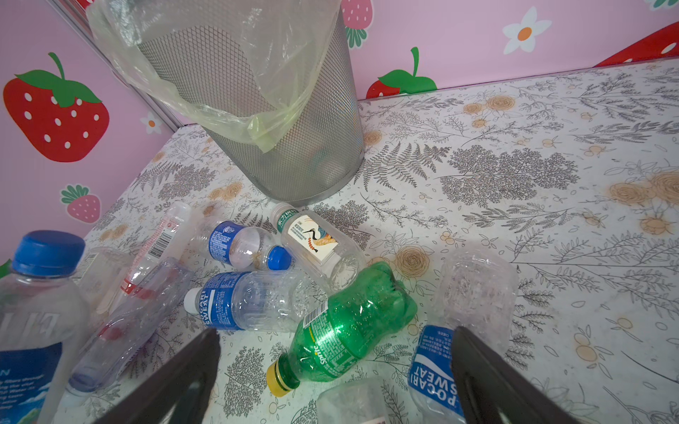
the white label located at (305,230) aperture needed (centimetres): 2.8
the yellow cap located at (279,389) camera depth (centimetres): 23.0
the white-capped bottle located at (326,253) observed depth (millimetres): 251
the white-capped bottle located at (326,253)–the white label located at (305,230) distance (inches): 1.9
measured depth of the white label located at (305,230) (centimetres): 28.6
